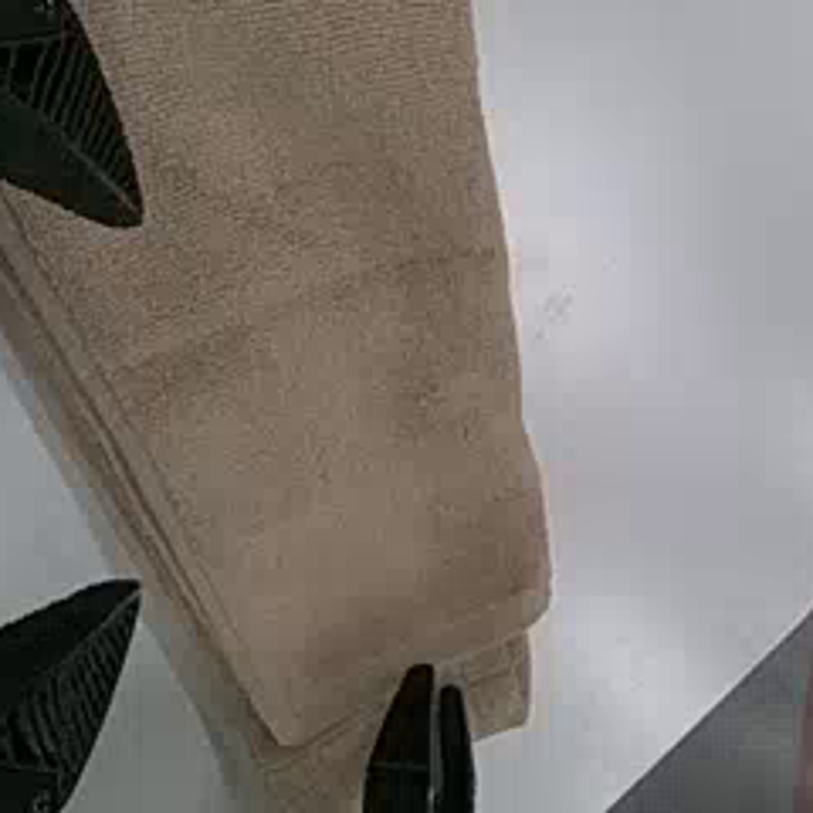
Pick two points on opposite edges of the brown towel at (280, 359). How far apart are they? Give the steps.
True span ≈ 17.5 cm
Edge pixels: (55, 393), (511, 326)
Span in pixels = √((511 − 55)² + (393 − 326)²) = 461 px
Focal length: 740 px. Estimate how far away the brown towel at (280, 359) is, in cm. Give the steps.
Depth = focal length × true span ÷ span in pixels = 740 × 17.5 ÷ 461 = 28.1 cm
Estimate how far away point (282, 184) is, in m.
0.248
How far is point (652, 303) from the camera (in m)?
0.402
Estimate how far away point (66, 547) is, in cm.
25.9
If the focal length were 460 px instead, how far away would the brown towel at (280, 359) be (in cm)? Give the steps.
Depth = focal length × true span ÷ span in pixels = 460 × 17.5 ÷ 461 = 17.5 cm
